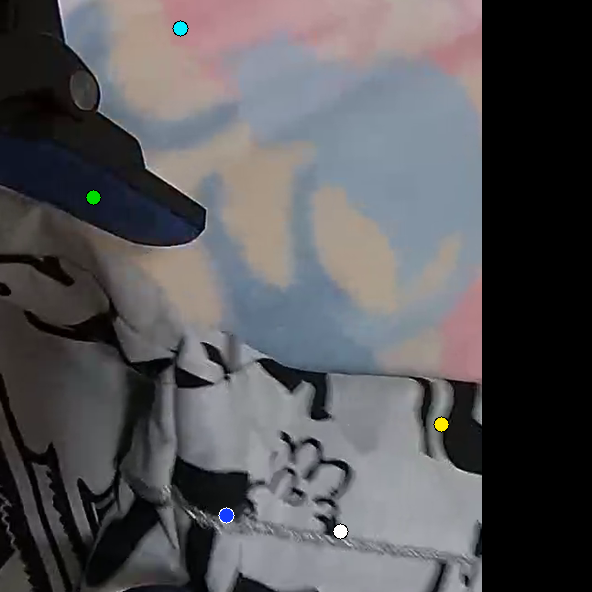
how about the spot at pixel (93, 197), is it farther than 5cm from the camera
yes
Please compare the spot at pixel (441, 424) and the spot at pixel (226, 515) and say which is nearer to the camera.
the spot at pixel (226, 515)
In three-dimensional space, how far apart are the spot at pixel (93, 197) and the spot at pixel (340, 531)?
approx. 10.7cm
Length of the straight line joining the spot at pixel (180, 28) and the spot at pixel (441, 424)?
approx. 15.1cm
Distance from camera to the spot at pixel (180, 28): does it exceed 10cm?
yes
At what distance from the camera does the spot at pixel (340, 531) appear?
approx. 14.2cm
